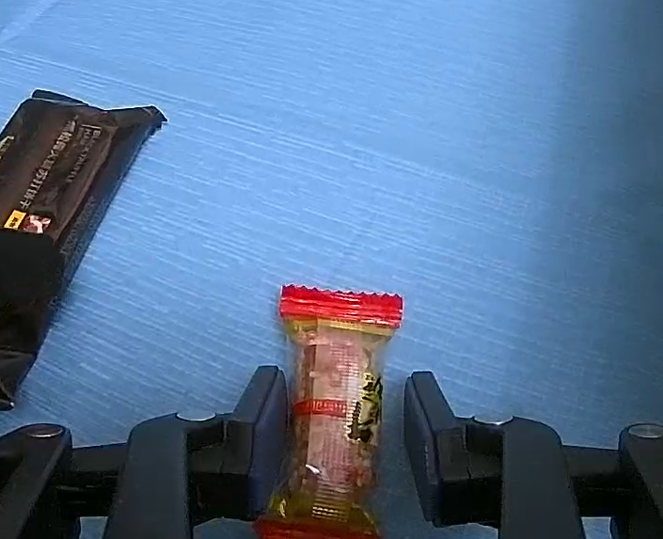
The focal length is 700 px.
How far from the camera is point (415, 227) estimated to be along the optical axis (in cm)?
20.7

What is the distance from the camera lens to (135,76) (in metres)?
0.252

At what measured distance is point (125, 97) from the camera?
9.62 inches

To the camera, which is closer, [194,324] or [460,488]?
[460,488]

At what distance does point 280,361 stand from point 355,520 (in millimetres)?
59

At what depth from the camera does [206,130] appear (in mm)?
233

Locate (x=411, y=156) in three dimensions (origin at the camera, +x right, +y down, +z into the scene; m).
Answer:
(0.026, -0.036, 0.224)

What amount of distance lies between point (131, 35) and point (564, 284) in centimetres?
19.3

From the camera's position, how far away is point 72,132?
0.685 ft

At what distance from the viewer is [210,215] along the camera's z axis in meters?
0.210

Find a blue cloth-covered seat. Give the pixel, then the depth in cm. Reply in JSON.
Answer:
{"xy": [401, 81], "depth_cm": 24.5}

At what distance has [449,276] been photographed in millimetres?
197

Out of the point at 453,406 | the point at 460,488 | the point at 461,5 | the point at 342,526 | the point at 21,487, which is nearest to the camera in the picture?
the point at 21,487

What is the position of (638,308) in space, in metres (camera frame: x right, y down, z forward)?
(0.088, 0.012, 0.189)

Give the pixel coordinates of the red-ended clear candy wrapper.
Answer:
(335, 420)

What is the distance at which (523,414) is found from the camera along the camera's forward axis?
0.566 ft

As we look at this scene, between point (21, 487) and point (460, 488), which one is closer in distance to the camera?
point (21, 487)

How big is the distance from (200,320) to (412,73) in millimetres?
122

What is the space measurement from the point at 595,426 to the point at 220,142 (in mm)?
146
